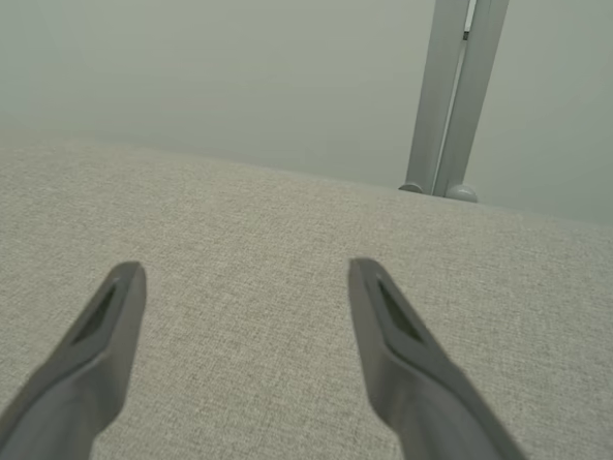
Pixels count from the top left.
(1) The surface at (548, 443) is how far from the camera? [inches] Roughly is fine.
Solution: About 8 in from the camera.
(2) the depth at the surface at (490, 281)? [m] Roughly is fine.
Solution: I'd estimate 0.29 m.
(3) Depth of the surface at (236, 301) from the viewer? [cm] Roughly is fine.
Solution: Roughly 26 cm from the viewpoint.
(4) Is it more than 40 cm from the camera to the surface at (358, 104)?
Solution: yep
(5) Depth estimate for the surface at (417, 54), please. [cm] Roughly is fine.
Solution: 61 cm.
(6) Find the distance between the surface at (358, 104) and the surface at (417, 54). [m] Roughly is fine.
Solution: I'd say 0.09 m.
